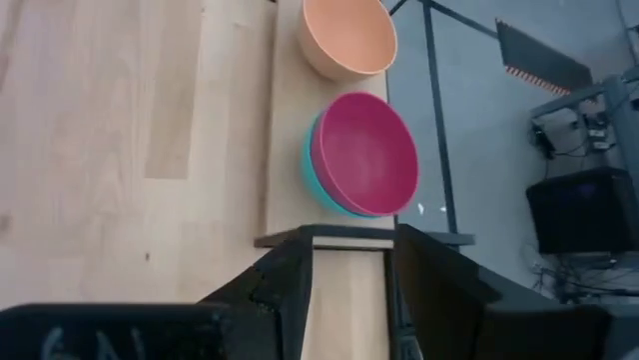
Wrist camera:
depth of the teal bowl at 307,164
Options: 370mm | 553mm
370mm

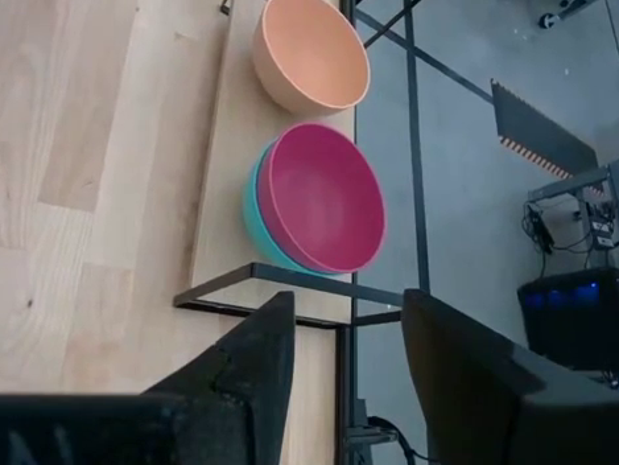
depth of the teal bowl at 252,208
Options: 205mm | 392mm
392mm

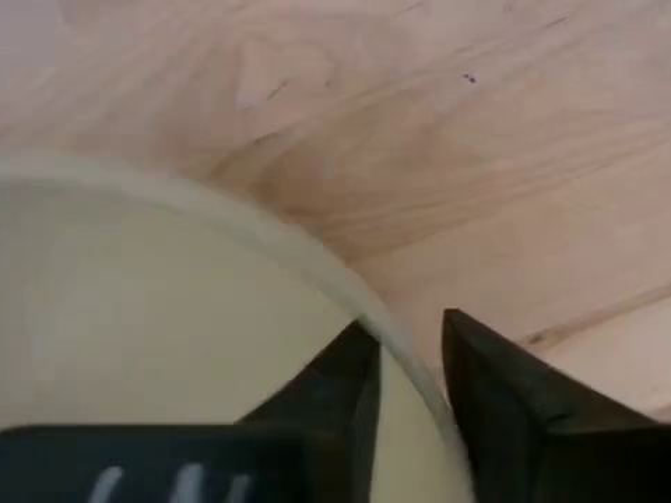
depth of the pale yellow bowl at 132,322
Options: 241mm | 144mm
144mm

